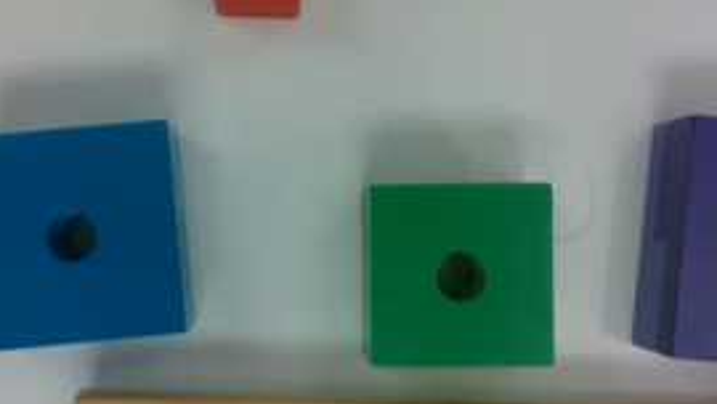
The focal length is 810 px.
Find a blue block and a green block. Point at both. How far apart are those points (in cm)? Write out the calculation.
Blue block: pixel (75, 219), depth ≈ 28.4 cm
Green block: pixel (458, 253), depth ≈ 28.3 cm
Gap across the image ≈ 13.3 cm
Depth gap = 28.4 − 28.3 = 0.1 cm
Straight-line distance = √(gap across the image² + depth gap²) = √(13.3² + 0.1²) = 13.3 cm
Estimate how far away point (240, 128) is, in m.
0.295
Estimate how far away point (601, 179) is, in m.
0.297
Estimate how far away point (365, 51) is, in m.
0.296
